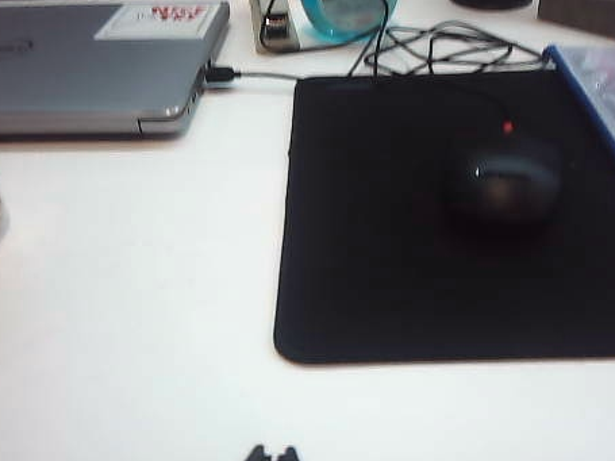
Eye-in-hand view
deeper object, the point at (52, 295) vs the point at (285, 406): The point at (52, 295)
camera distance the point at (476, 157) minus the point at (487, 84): -12.6 cm
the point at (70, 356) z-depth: 27.0 cm
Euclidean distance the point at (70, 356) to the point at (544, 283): 21.5 cm
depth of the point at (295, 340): 26.7 cm
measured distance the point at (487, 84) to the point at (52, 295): 32.7 cm
